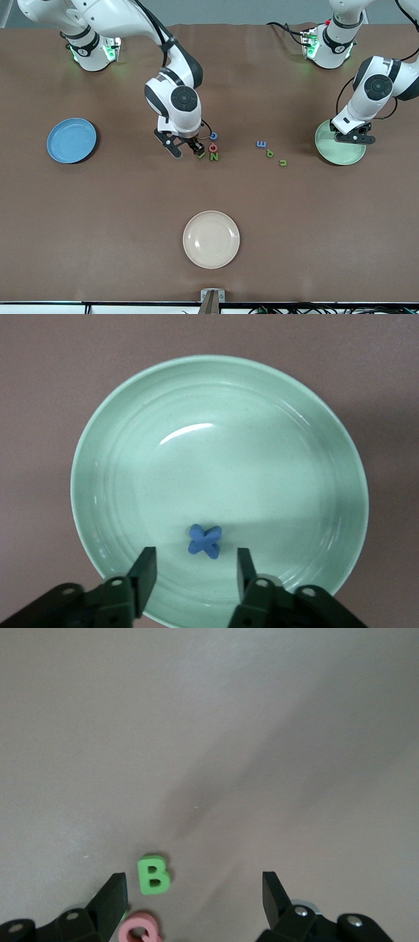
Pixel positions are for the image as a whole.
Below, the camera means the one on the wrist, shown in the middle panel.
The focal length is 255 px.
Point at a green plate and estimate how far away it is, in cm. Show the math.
Pixel: (262, 445)
Edges: (77, 529), (354, 446)
Size in the image = √((354 − 77)² + (529 − 446)²) = 289 px
True size ≈ 19.5 cm
Distance = focal length × true size / size in the image = 255 × 19.5 / 289 = 17.2 cm
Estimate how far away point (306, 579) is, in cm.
18.2
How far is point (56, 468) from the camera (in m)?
0.211
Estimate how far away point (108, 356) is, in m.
0.182
